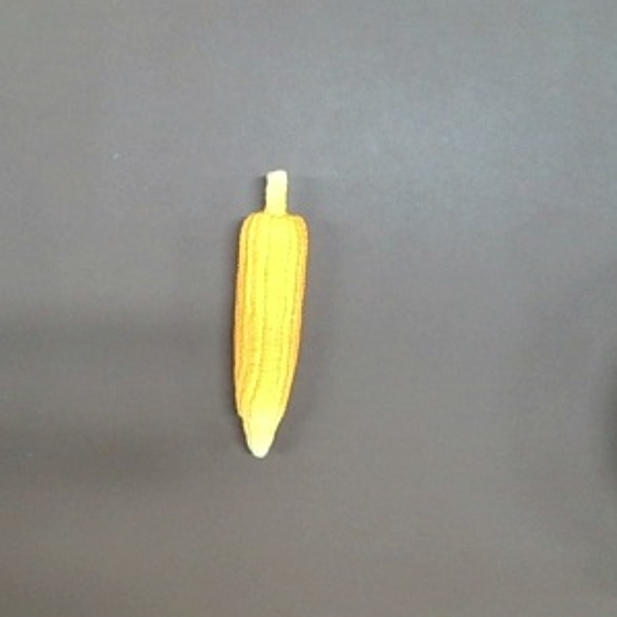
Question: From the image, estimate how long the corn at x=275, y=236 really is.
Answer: I'd guess 20.5 cm.

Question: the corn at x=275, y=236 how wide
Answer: Approximately 4.7 cm.

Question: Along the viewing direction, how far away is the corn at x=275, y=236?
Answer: The depth is 54.8 cm.

